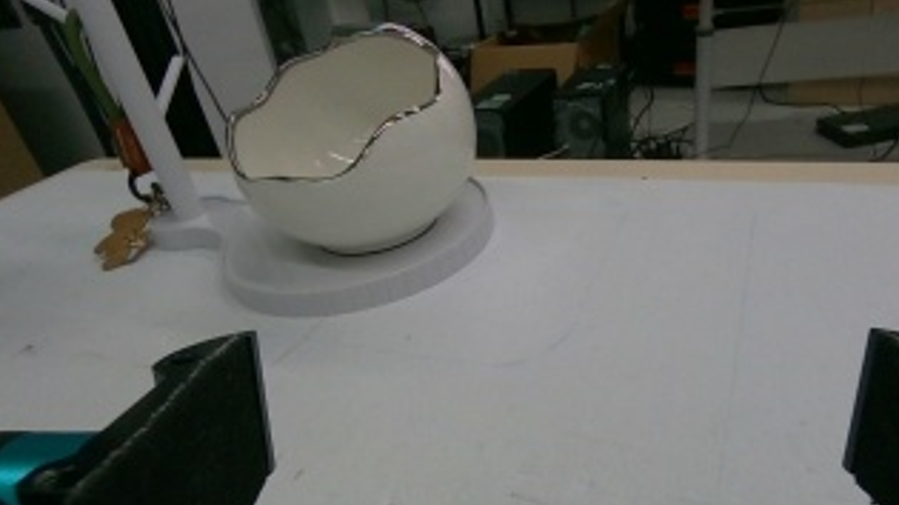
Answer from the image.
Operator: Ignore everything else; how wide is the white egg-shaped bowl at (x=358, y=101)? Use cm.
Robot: 12.5 cm.
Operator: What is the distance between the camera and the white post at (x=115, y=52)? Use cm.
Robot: 37.2 cm.
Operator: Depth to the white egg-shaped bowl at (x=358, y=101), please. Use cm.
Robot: 37.7 cm.
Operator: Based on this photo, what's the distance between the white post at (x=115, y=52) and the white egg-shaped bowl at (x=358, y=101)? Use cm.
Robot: 14.9 cm.
